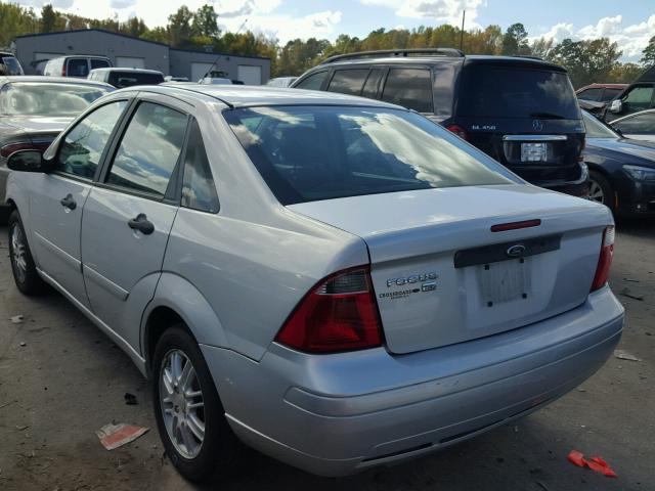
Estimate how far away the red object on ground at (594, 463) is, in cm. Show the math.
Opposite edges: (566, 456), (616, 474)
Actual size ≈ 24.8 cm
Size in the image = √((616 − 566)² + (474 − 456)²) = 53 px
Focal length ≈ 620 px
Distance = focal length × actual size / size in the image = 620 × 24.8 / 53 = 290.1 cm
